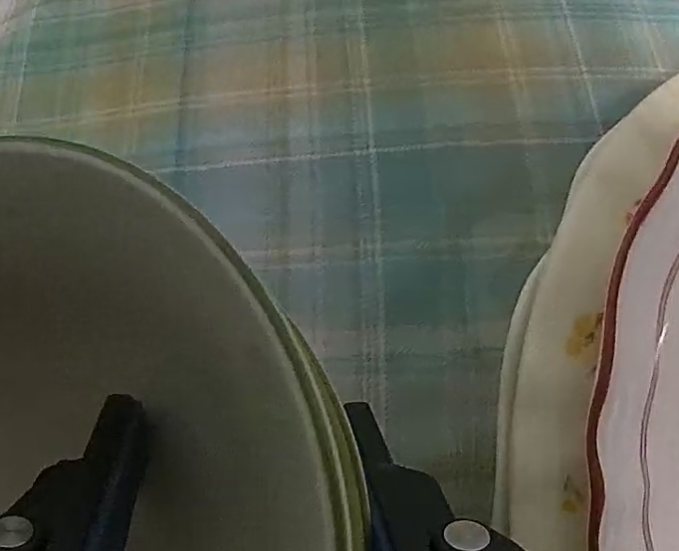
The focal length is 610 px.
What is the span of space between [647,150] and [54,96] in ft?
0.641

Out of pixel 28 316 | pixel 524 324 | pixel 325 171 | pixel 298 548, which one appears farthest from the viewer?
pixel 325 171

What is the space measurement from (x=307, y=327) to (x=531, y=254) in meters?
0.067

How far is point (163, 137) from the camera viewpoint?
0.629 ft

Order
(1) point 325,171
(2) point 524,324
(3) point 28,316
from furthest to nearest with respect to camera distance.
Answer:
(1) point 325,171 > (2) point 524,324 > (3) point 28,316

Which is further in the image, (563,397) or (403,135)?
(403,135)

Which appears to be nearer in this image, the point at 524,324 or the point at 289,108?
the point at 524,324

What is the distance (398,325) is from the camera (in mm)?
169

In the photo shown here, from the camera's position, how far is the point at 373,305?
0.171 m

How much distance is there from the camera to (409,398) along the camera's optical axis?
0.163 metres

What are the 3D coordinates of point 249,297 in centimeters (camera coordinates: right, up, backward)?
(-1.1, -0.3, -7.3)

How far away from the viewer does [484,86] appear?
186 mm

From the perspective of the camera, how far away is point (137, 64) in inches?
7.94

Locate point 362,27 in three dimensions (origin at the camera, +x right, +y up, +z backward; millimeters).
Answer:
(10, 84, -196)

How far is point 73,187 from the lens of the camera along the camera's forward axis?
0.083 m

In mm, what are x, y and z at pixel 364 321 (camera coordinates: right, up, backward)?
(7, -13, -170)

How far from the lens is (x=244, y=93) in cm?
19.4

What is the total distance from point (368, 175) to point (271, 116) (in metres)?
0.038

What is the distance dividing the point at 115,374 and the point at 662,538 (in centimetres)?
11.7

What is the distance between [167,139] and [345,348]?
90 mm

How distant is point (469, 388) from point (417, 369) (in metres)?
0.015

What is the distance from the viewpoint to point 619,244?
0.125 metres
